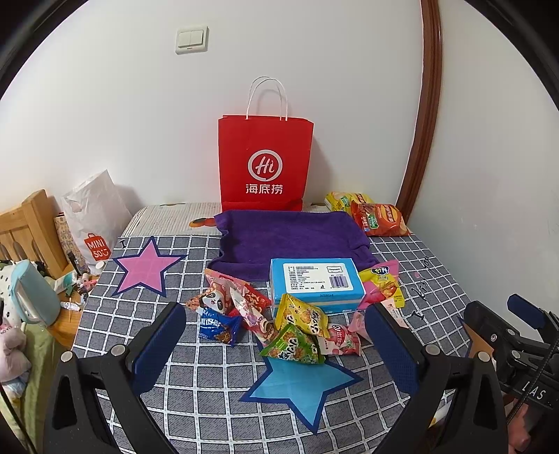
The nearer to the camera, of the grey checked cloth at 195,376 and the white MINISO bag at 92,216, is the grey checked cloth.
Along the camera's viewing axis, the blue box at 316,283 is 13.4 inches out.
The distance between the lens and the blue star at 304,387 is 9.7 inches.
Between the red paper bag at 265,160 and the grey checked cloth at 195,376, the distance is 18.4 inches.
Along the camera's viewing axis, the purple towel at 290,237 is 20.7 inches out.
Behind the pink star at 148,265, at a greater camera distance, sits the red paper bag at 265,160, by 3.4 inches.
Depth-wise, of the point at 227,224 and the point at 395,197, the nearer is the point at 227,224.
